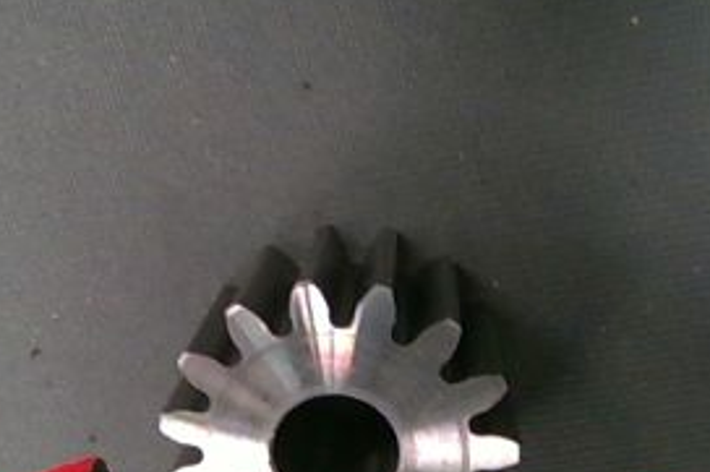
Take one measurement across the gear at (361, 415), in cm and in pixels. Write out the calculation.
Physical size ≈ 3.9 cm
Endpoints: (180, 368), (518, 456)
Size in pixels = √((518 - 180)² + (456 - 368)²) = 349 px
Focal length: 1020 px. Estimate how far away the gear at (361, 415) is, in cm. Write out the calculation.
Depth = focal length × physical size / size in pixels = 1020 × 3.9 / 349 = 11.4 cm
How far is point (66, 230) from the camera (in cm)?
14.0
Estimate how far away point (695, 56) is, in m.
0.123
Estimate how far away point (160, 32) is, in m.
0.131
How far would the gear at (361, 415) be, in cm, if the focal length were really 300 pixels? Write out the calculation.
Depth = focal length × physical size / size in pixels = 300 × 3.9 / 349 = 3.4 cm
